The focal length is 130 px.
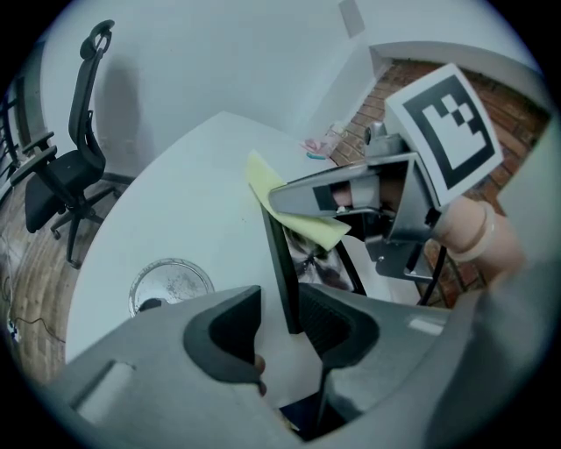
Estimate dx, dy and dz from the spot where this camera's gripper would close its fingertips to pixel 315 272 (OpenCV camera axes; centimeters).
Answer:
(3.0, 0.0, 2.3)

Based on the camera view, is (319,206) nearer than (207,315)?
No

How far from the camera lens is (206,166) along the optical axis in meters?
0.176

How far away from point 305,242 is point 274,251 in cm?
4.3

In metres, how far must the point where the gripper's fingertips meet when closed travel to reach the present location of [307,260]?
0.037

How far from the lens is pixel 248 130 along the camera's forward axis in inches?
14.88

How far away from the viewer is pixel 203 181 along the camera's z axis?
0.509 feet

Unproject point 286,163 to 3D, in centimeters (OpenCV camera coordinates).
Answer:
(1.7, -14.7, 31.3)

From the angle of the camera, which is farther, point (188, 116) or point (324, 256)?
point (188, 116)

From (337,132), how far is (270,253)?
64.4 centimetres

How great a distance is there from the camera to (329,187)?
9.0cm

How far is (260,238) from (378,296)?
0.206 metres

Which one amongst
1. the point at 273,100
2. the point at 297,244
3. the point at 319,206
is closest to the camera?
the point at 319,206

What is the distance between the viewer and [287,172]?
280 mm

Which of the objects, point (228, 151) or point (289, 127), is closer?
point (228, 151)

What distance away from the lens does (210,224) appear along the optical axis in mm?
124

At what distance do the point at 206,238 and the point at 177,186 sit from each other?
8.0 cm

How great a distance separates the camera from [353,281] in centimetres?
14.5

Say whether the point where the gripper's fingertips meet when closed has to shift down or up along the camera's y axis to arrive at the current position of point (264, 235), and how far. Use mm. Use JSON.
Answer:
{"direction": "up", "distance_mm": 39}

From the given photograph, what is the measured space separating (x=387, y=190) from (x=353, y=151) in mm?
630

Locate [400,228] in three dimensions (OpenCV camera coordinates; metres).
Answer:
(0.072, 0.004, 0.062)

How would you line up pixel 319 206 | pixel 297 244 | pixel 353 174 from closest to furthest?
pixel 353 174 → pixel 319 206 → pixel 297 244

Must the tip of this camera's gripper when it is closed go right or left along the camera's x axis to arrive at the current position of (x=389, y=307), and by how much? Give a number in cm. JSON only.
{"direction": "right", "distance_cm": 4.5}

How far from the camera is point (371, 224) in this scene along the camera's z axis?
0.110 metres

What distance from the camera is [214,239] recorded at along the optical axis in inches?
4.58

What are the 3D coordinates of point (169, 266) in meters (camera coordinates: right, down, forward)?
(-0.086, 0.034, 0.084)

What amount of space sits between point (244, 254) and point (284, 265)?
0.040 meters
